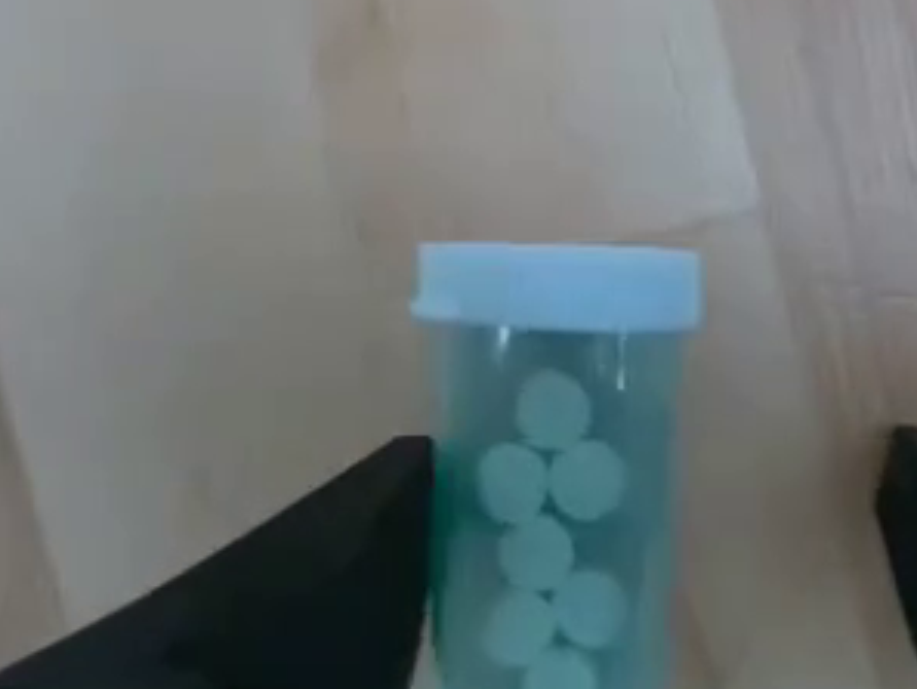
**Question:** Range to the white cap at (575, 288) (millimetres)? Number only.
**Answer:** 87

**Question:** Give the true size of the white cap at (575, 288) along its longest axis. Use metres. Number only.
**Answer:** 0.025

